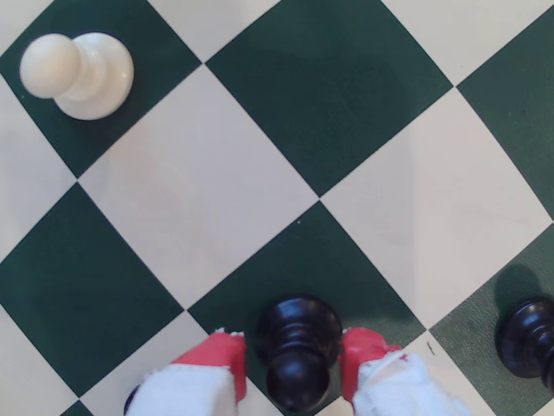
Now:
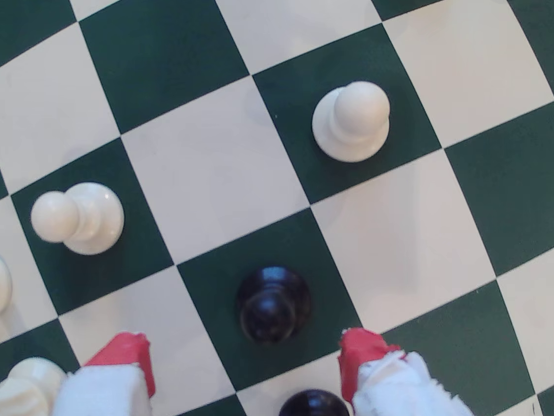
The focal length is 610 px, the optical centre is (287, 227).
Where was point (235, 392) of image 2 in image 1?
[78, 398]
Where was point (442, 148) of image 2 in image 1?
[202, 66]
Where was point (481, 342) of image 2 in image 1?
[326, 283]
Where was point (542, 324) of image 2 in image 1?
[406, 241]
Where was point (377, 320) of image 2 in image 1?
[188, 288]
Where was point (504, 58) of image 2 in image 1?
out of view
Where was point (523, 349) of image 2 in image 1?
[389, 278]
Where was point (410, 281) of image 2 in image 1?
[210, 233]
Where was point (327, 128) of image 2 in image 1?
[59, 95]
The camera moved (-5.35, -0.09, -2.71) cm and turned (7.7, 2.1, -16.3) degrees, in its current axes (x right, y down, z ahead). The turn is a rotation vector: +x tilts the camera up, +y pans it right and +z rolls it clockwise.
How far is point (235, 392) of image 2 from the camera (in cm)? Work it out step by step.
Same point in image 1: (78, 398)
Lens distortion: too large to triangulate
Depth ≈ 15.2 cm
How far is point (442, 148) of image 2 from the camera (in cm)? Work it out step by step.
Same point in image 1: (202, 66)
Lens distortion: too large to triangulate
Depth ≈ 14.9 cm
